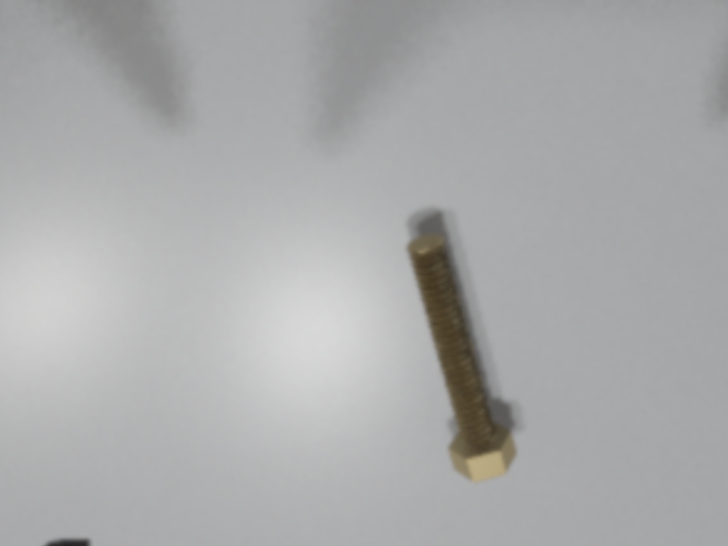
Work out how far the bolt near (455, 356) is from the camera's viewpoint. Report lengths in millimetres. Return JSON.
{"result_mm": 185}
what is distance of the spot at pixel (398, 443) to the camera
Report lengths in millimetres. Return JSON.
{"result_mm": 204}
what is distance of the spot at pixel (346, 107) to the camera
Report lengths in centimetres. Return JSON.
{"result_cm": 17.5}
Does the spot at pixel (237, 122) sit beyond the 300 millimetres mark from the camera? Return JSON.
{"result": false}
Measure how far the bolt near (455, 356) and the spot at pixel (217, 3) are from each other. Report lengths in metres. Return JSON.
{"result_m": 0.083}
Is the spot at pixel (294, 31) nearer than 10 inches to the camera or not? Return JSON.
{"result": true}
